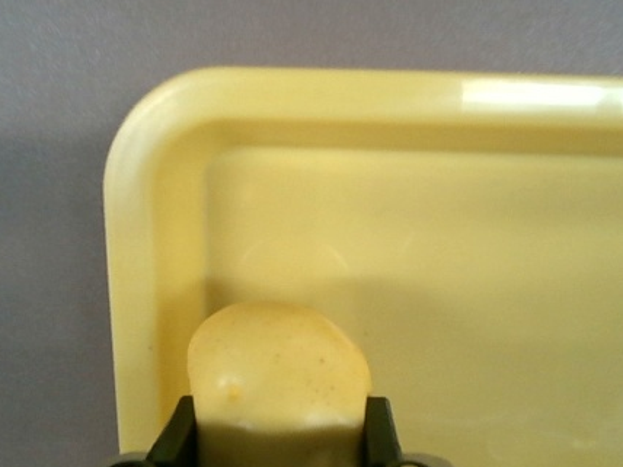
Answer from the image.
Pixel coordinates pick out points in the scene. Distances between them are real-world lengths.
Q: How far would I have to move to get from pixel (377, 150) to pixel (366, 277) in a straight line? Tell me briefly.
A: Approximately 44 mm.
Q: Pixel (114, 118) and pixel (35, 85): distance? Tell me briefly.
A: Straight line: 28 mm.
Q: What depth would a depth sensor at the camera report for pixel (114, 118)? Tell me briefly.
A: 188 mm.
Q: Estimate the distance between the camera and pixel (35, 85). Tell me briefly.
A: 187 mm, roughly.
